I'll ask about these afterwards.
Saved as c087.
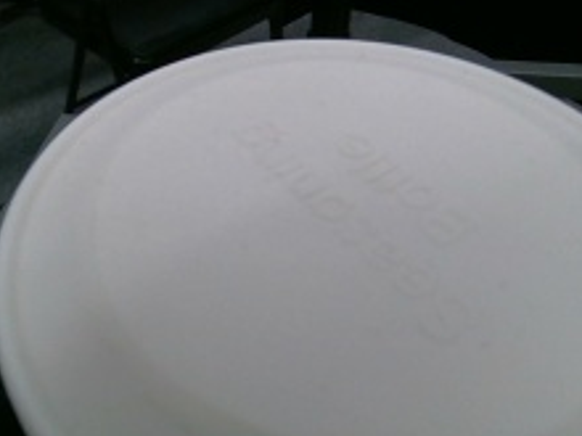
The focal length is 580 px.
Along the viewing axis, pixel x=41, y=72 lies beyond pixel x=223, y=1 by 2.4 feet.
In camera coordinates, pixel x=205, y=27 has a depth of 4.3 feet.
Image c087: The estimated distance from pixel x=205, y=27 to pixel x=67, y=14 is 1.7 feet.
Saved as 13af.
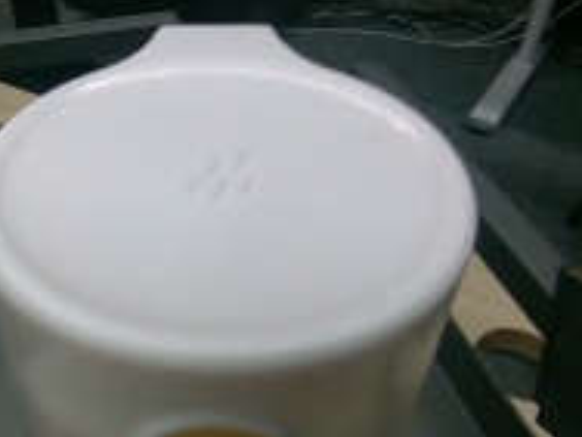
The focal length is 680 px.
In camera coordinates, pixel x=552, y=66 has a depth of 8.0 feet.
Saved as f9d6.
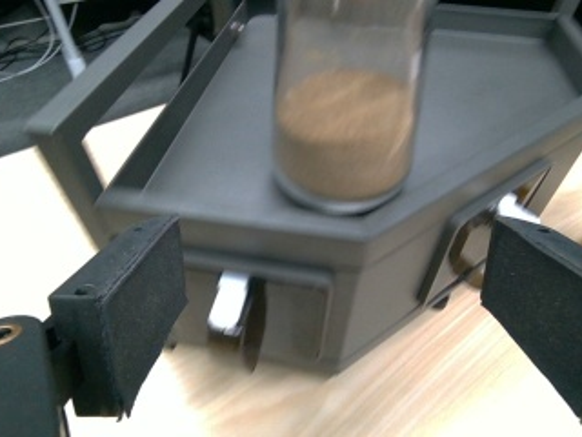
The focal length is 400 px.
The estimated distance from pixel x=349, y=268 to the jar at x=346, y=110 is 0.2 feet.
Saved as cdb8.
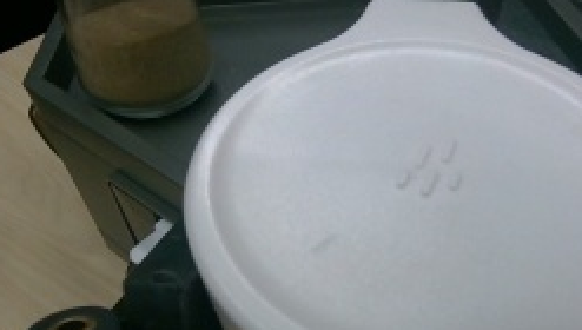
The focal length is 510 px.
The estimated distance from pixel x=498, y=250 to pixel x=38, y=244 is 1.2 feet.
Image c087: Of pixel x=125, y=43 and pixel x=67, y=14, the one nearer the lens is pixel x=125, y=43.
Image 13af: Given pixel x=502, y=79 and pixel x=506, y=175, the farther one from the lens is pixel x=502, y=79.
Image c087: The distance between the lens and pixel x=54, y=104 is 6.4 feet.
